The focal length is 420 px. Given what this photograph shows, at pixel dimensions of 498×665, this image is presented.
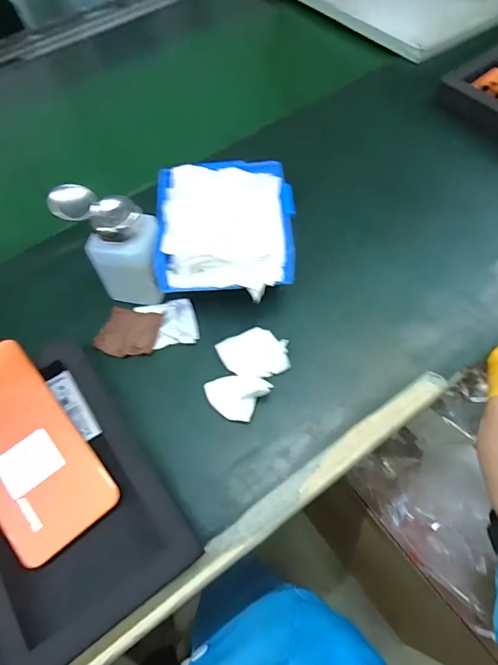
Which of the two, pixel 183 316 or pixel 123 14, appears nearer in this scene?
pixel 183 316

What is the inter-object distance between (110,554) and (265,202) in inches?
12.57

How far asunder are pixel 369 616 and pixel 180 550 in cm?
80.6

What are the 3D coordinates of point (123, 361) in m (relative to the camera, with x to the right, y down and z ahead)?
(-0.117, 0.027, 0.385)

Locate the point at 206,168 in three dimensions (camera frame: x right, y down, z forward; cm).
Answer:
(-4.2, -16.3, 41.3)

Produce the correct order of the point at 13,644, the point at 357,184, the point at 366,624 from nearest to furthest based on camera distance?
the point at 13,644 → the point at 357,184 → the point at 366,624

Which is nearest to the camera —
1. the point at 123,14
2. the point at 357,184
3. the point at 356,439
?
the point at 356,439

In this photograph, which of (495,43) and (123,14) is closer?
(495,43)

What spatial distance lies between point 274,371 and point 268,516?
122mm

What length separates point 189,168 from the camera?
0.412 metres

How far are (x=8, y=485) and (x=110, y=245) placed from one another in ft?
0.670

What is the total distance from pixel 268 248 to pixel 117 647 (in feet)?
1.078

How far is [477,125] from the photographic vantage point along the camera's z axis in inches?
20.25

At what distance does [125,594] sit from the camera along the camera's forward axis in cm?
27.7

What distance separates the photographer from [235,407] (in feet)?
1.177

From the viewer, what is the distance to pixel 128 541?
298mm

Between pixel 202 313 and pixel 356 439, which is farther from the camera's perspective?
pixel 202 313

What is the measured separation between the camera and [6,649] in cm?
26.4

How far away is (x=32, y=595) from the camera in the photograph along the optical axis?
0.285 meters

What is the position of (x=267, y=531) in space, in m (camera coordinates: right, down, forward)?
(0.014, 0.152, 0.318)

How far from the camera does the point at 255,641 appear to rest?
413 mm

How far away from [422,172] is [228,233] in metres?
0.273

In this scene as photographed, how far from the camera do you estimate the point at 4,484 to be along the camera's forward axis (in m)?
0.314
